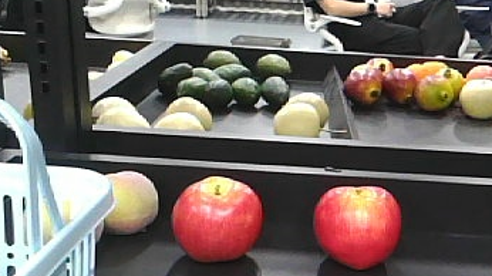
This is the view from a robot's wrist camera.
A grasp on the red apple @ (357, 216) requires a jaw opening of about 0.094 m.
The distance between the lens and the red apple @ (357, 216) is 0.748 m.
